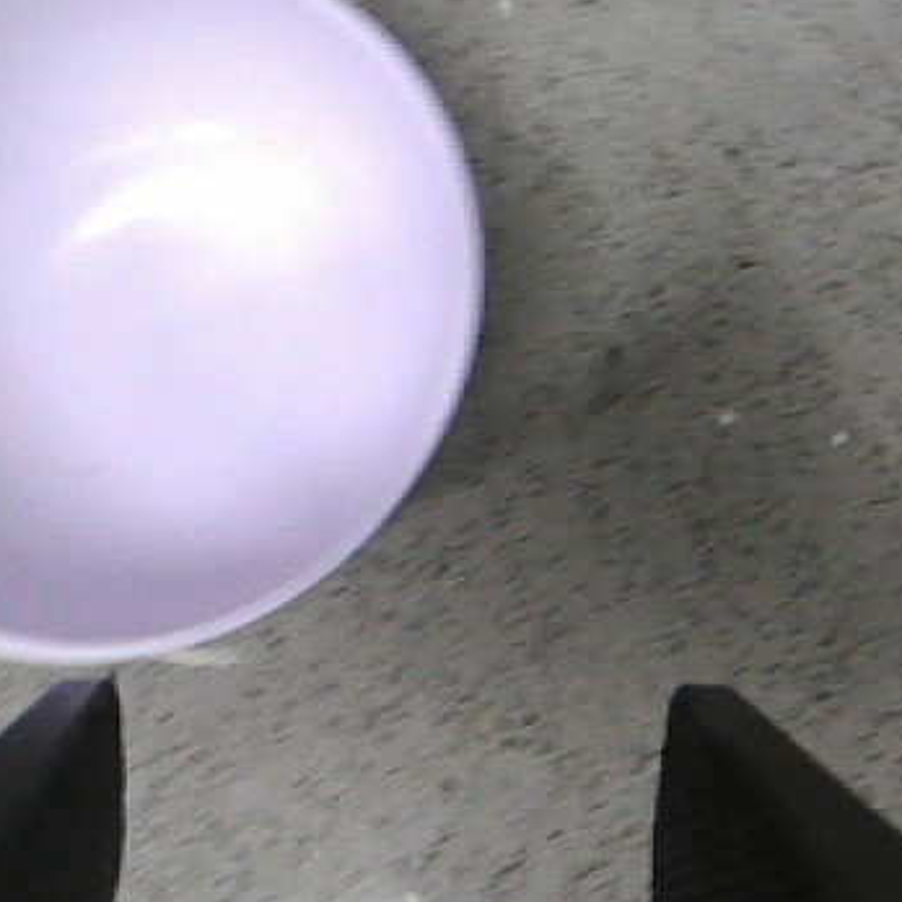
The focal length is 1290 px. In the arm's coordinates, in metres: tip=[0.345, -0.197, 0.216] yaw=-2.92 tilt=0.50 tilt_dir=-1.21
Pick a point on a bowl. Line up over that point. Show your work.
Bowl: pixel (110, 309)
Where the gripper would land: (438, 691)
Offset right in the image ≈ -0.074 m
Offset up in the image ≈ 0.082 m
Image right, in the arm's axes = (cos(yaw), sin(yaw)) = (cos(-2.92), sin(-2.92)) = (-0.976, -0.220)
Image up, in the arm's axes = (-sin(yaw), cos(yaw)) = (0.220, -0.976)
Move = offset right × image right + offset up × image up = -0.074 × (-0.976, -0.220) + 0.082 × (0.220, -0.976) = (0.090, -0.064) m
Goal = tip + move = (0.345, -0.197) + (0.090, -0.064) = (0.435, -0.261) m
Length of the move = √(0.090² + (-0.064)²) = 0.110 m
Lined up already (within 0.02 m)? 0.110 ≥ 0.02, so no
